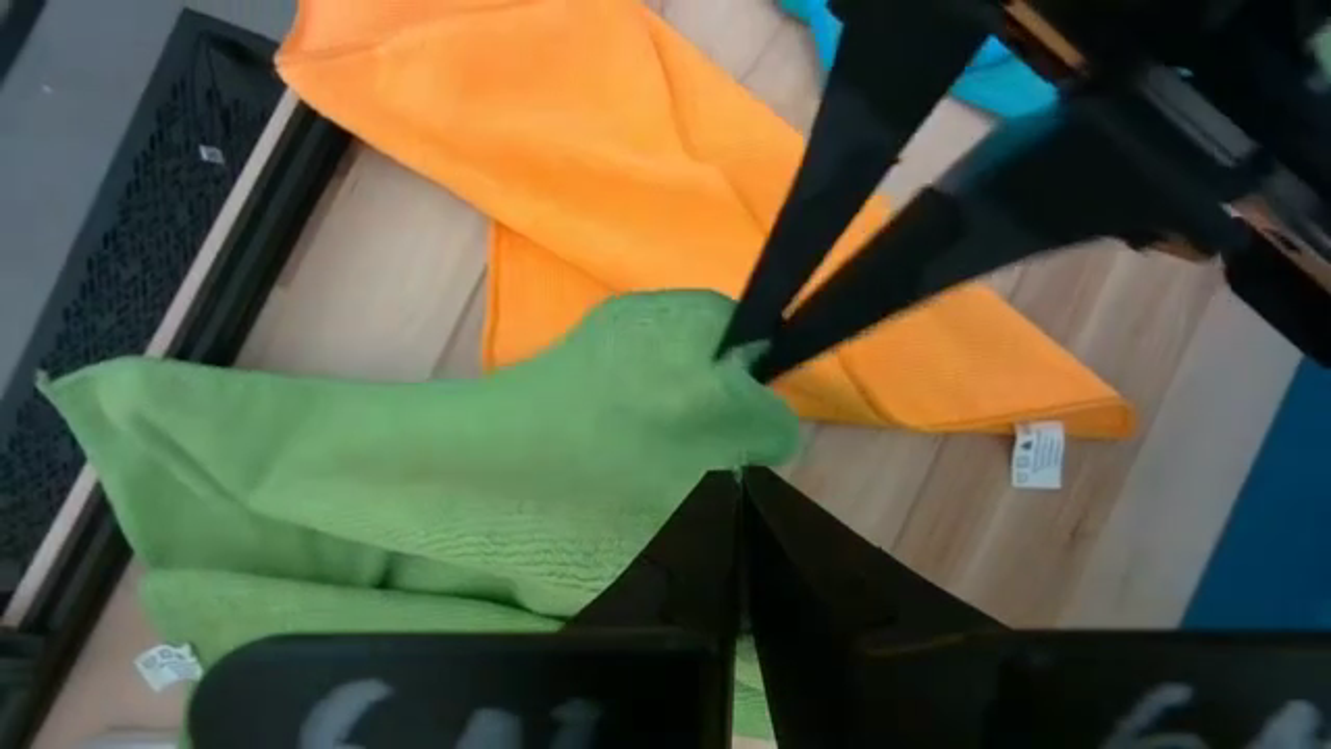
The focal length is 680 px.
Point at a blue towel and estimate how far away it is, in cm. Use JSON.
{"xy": [1001, 86], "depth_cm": 30.7}
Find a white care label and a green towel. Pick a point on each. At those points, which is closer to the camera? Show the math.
White care label: pixel (1036, 450), depth ≈ 29.2 cm
Green towel: pixel (441, 506), depth ≈ 25.3 cm
Comparison: 25.3 < 29.2
Closer: green towel
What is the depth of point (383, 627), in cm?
28.8
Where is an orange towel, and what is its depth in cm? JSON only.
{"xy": [547, 102], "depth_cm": 31.1}
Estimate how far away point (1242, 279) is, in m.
0.129
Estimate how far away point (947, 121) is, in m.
0.311
